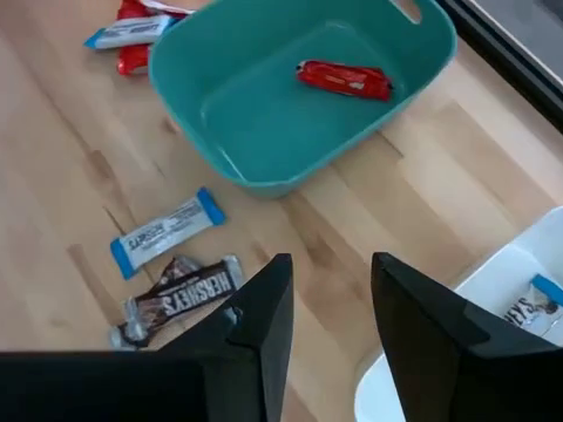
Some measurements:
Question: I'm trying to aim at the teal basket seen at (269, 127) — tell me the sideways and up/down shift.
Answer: left 0.043 metres, up 0.003 metres

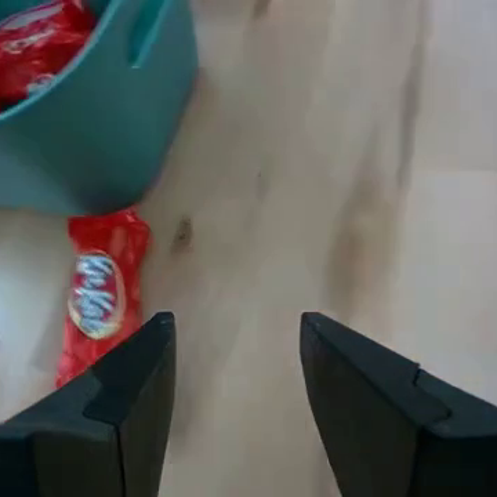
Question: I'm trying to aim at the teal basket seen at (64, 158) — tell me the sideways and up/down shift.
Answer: left 0.057 metres, up 0.033 metres

